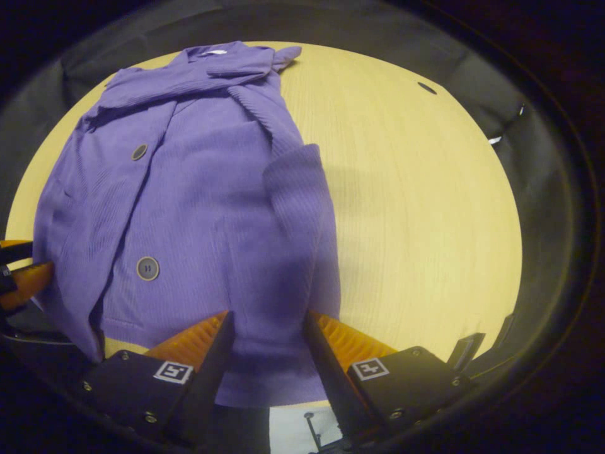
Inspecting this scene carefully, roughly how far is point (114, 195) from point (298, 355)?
23.5cm

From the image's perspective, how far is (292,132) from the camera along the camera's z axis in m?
0.166

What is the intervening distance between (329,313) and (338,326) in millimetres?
25

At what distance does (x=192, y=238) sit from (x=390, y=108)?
1.092 feet

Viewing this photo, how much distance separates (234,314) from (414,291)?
0.158 m

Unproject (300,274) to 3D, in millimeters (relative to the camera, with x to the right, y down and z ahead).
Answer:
(0, 37, 137)

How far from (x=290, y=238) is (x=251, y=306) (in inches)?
2.47

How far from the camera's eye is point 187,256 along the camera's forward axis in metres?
0.134

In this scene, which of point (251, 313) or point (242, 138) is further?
point (242, 138)

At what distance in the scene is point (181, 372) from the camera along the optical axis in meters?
0.052

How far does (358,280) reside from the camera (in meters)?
0.156

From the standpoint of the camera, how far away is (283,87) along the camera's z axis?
0.747ft

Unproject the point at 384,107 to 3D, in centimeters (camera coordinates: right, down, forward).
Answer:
(13.5, -20.4, 24.1)

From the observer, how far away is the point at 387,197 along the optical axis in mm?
183

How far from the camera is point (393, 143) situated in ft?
0.693

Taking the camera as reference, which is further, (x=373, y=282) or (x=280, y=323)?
(x=373, y=282)

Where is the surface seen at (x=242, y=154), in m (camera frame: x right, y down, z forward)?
(-0.051, -0.074, 0.164)

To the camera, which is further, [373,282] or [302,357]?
[373,282]

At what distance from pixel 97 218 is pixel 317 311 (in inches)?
8.78

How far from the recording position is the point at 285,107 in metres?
0.184

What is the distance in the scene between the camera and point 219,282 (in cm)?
13.5
